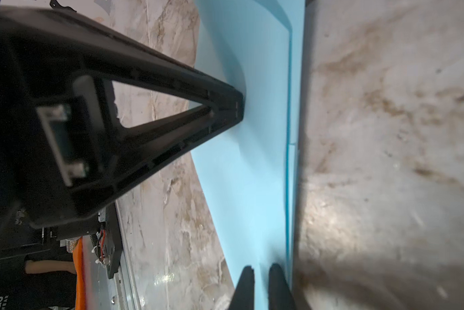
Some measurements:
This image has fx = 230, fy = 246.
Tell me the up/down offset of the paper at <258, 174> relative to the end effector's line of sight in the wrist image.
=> That's 2.8 centimetres up, gripper frame.
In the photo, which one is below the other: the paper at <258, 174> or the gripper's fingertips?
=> In the photo, the gripper's fingertips are below the paper at <258, 174>.
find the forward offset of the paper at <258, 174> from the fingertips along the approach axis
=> Still 2.9 centimetres.
